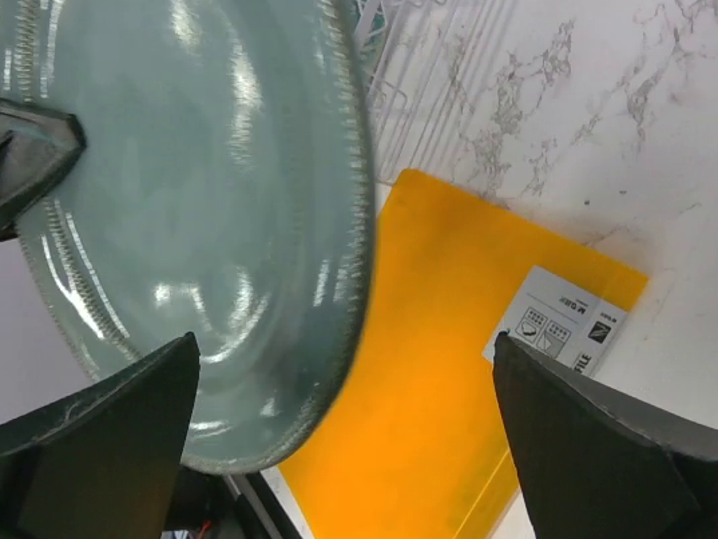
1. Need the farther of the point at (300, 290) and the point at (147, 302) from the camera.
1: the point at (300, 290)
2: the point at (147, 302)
2
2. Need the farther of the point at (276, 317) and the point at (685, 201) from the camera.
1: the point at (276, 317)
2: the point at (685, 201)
2
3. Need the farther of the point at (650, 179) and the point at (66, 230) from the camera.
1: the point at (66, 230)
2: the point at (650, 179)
2
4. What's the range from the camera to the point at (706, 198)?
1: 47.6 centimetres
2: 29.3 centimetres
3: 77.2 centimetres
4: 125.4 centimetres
2
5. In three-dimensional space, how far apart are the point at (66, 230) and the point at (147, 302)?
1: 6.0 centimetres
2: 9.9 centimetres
1
